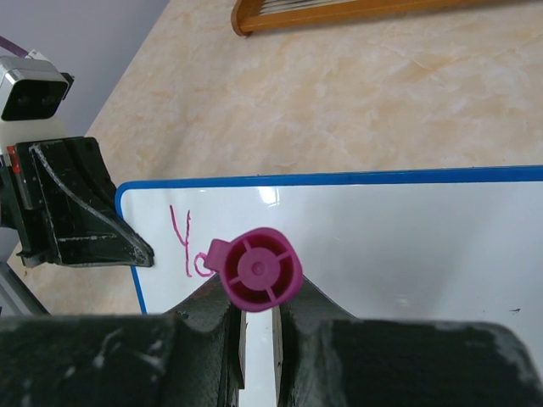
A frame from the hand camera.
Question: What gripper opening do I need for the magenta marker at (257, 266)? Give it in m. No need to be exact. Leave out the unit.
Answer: 0.02

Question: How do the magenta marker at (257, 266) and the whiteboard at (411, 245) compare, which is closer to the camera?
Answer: magenta marker

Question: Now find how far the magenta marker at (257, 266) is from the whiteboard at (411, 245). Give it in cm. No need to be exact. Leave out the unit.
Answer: 11

